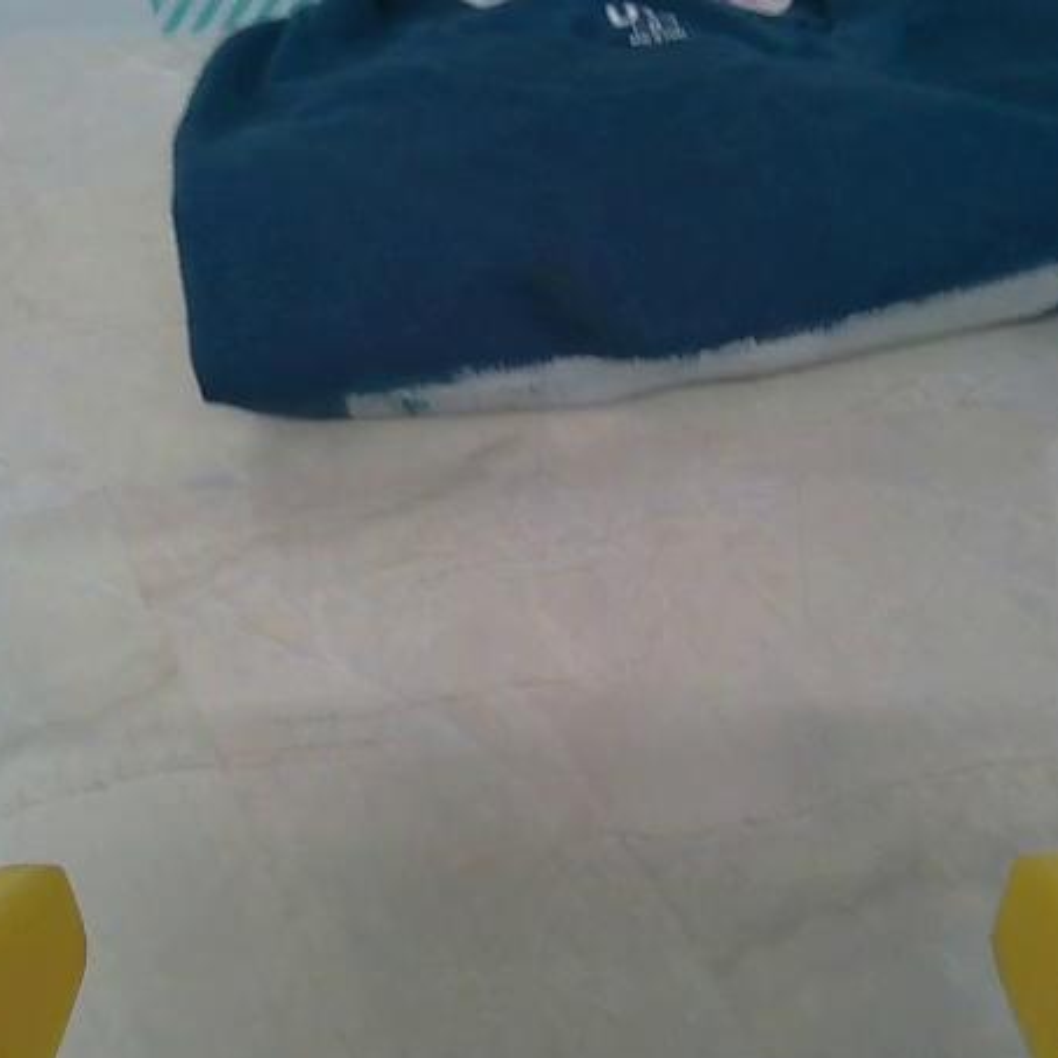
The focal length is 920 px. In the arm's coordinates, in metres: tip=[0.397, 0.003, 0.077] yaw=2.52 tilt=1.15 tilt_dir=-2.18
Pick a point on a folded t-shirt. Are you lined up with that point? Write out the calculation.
Folded t-shirt: pixel (673, 197)
Going straight down, the gripper lands at: (543, 1051)
Gap right in the picture ≈ 0.033 m
Gap up in the picture ≈ 0.167 m
Picture right, in the arm's axes = (cos(yaw), sin(yaw)) = (cos(2.52), sin(2.52)) = (-0.813, 0.582)
Picture up, in the arm's axes = (-sin(yaw), cos(yaw)) = (-0.582, -0.813)
Move = gap right × picture right + gap up × picture up = 0.033 × (-0.813, 0.582) + 0.167 × (-0.582, -0.813) = (-0.124, -0.117) m
New position = tip + move = (0.397, 0.003) + (-0.124, -0.117) = (0.273, -0.114) m
Length of the move = √((-0.124)² + (-0.117)²) = 0.170 m
Lined up (within 0.02 m)? 0.170 ≥ 0.02, so no
